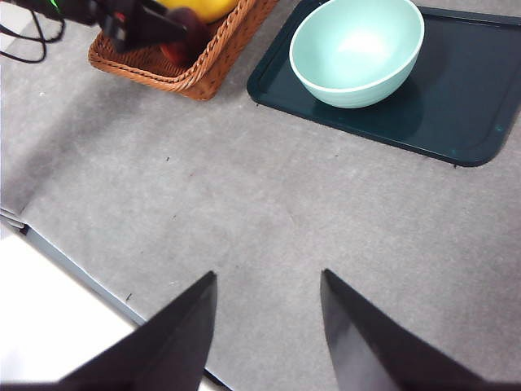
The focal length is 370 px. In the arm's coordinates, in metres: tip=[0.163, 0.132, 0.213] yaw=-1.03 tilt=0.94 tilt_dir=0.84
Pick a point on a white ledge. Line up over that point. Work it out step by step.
White ledge: at (49, 318)
Spot straight below the gripper: (361, 350)
Offset right in the picture ≈ -0.321 m
Offset up in the picture ≈ 0.040 m
Picture right, in the arm's axes = (cos(yaw), sin(yaw)) = (cos(-1.03), sin(-1.03)) = (0.515, -0.857)
Picture up, in the arm's axes = (-sin(yaw), cos(yaw)) = (0.857, 0.515)
Move = offset right × picture right + offset up × picture up = -0.321 × (0.515, -0.857) + 0.040 × (0.857, 0.515) = (-0.131, 0.296) m
New position = tip + move = (0.163, 0.132) + (-0.131, 0.296) = (0.032, 0.428) m
Distance to move = √((-0.131)² + 0.296²) = 0.324 m
Lined up to begin with (within 0.02 m)? 0.324 ≥ 0.02, so no
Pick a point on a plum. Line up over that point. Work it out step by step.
Plum: at (183, 49)
Spot straight below the gripper: (361, 350)
Offset right in the picture ≈ -0.154 m
Offset up in the picture ≈ 0.320 m
Picture right, in the arm's axes = (cos(yaw), sin(yaw)) = (cos(-1.03), sin(-1.03)) = (0.515, -0.857)
Picture up, in the arm's axes = (-sin(yaw), cos(yaw)) = (0.857, 0.515)
Move = offset right × picture right + offset up × picture up = -0.154 × (0.515, -0.857) + 0.320 × (0.857, 0.515) = (0.195, 0.297) m
New position = tip + move = (0.163, 0.132) + (0.195, 0.297) = (0.358, 0.429) m
Distance to move = √(0.195² + 0.297²) = 0.355 m
Lined up to begin with (within 0.02 m)? 0.355 ≥ 0.02, so no
